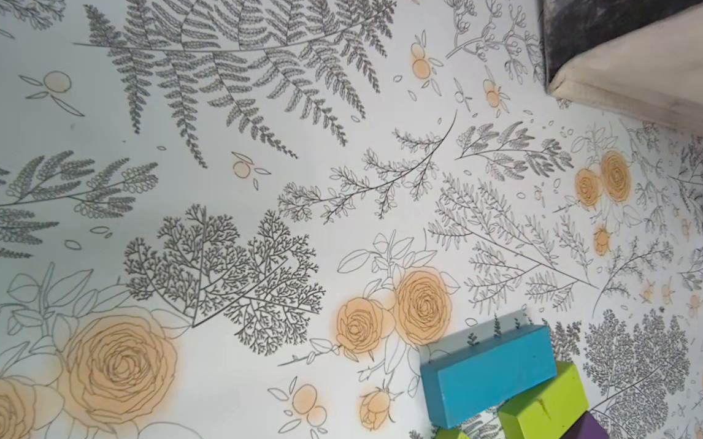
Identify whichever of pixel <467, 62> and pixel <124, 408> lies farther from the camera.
Pixel <467, 62>.
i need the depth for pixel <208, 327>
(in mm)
168 mm.
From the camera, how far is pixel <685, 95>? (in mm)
314 mm.
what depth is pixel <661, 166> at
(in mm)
372 mm.
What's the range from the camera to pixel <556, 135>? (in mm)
304 mm.
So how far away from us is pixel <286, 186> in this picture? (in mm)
197 mm.
